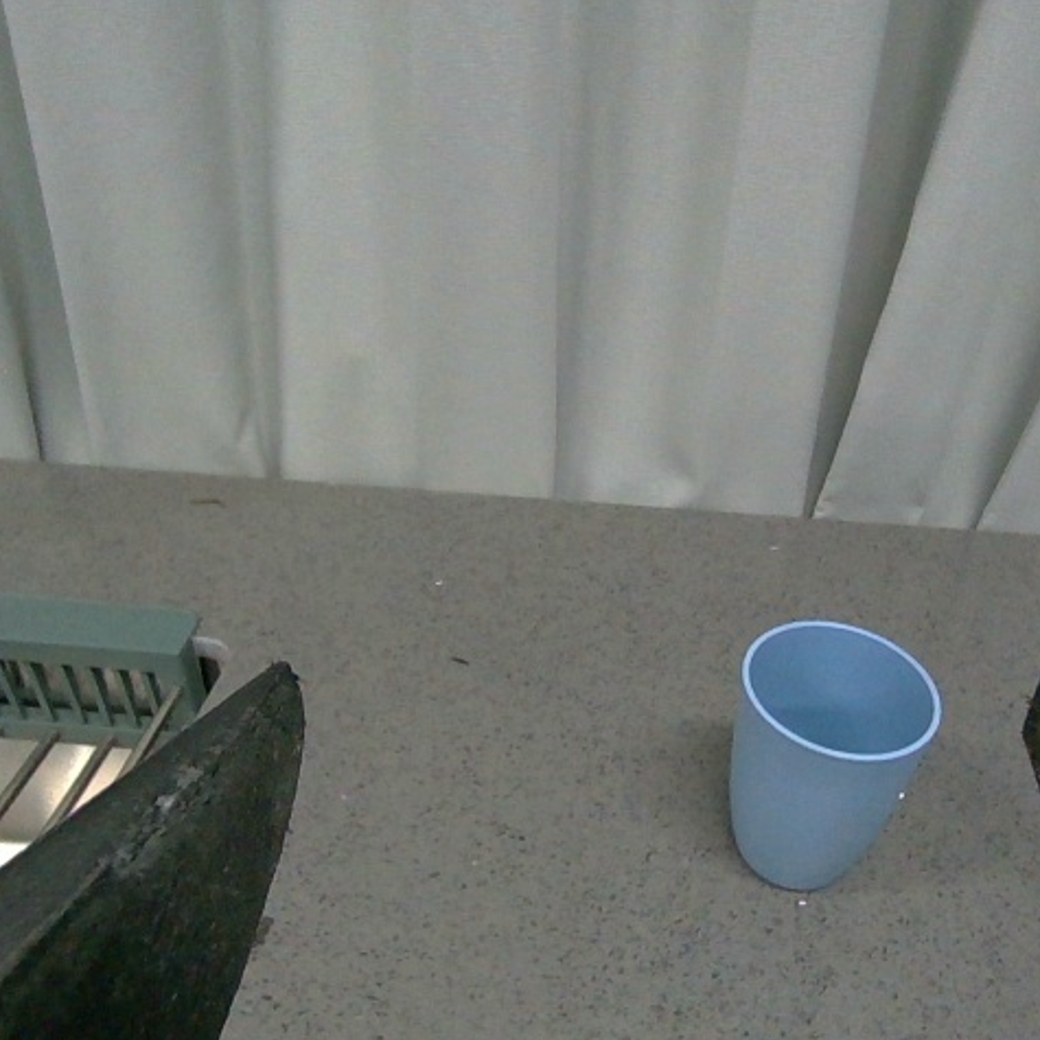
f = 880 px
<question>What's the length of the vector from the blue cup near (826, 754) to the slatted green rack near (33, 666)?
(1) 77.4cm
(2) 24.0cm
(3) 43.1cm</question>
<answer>3</answer>
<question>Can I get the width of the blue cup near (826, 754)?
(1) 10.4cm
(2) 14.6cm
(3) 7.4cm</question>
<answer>3</answer>
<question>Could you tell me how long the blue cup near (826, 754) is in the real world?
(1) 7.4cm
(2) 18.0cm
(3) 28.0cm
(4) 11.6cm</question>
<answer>4</answer>
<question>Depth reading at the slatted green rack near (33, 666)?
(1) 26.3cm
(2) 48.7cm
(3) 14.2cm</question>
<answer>2</answer>
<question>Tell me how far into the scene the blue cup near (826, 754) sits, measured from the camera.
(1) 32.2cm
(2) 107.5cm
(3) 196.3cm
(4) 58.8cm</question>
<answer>1</answer>
